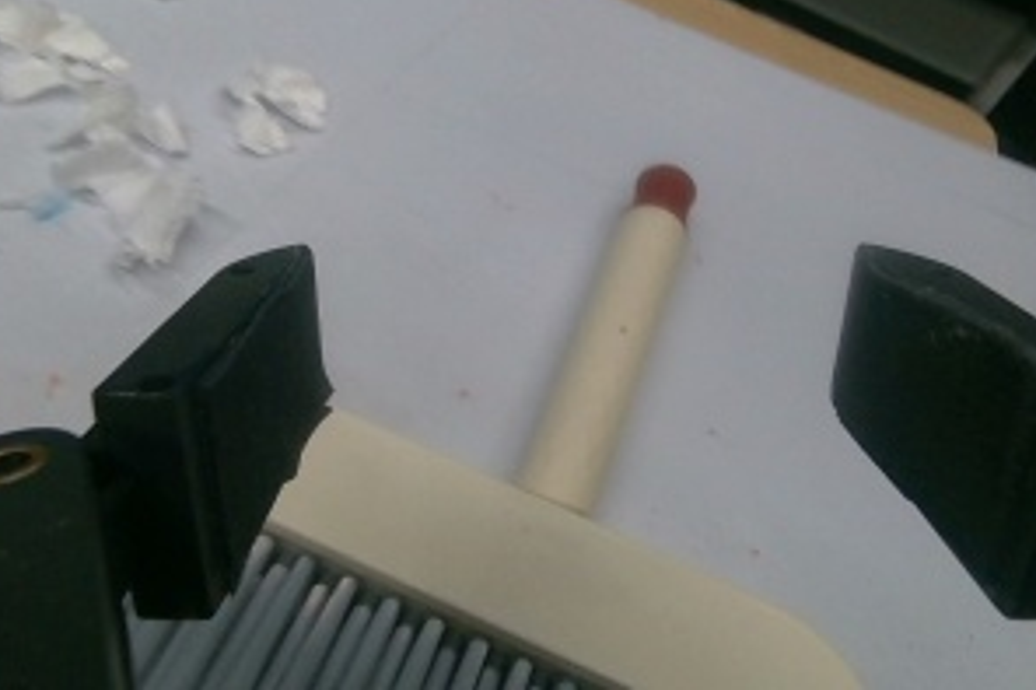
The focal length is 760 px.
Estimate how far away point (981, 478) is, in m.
0.07
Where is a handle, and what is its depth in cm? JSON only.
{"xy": [565, 471], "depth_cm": 19.0}
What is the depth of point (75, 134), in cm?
23.8
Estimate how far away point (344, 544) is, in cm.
15.4
